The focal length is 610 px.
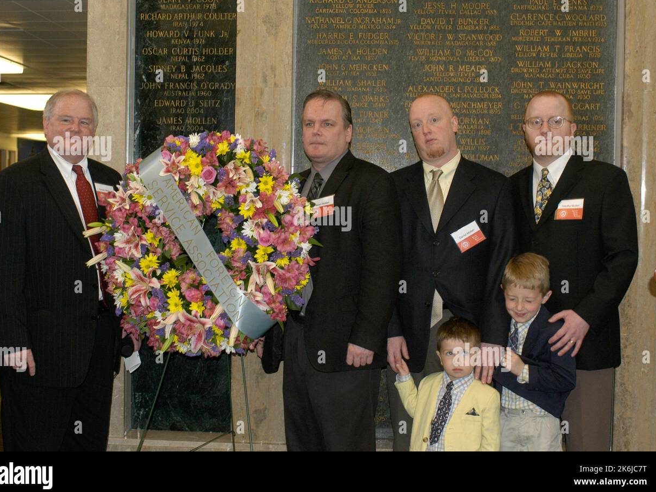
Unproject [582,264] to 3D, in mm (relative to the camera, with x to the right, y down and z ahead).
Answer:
(1224, 90, 2926)

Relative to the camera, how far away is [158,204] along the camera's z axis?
8.46 ft

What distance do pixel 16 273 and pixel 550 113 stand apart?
2626 mm

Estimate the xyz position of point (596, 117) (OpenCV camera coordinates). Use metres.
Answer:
(1.70, -0.82, 3.86)

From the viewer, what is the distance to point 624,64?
12.5ft

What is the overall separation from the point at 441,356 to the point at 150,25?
2905 millimetres

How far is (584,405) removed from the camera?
2939 mm

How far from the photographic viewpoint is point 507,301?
9.07 feet

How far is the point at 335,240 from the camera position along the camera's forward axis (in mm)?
2827

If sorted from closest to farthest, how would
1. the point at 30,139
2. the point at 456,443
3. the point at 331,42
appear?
the point at 456,443
the point at 331,42
the point at 30,139

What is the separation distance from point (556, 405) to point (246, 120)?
2.51 meters

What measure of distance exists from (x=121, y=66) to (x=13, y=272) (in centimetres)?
181

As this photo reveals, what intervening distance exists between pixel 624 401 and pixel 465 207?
1.90 m

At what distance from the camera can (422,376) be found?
9.67ft

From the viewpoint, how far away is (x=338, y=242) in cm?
282

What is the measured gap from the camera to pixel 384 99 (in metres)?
3.95

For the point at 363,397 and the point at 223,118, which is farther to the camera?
the point at 223,118

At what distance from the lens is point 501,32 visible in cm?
389

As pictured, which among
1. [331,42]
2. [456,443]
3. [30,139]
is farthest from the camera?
[30,139]

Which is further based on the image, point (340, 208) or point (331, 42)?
point (331, 42)

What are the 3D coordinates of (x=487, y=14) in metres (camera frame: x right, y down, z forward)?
(1.02, -1.49, 3.90)

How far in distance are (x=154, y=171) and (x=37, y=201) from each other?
26.1 inches

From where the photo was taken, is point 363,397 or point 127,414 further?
point 127,414
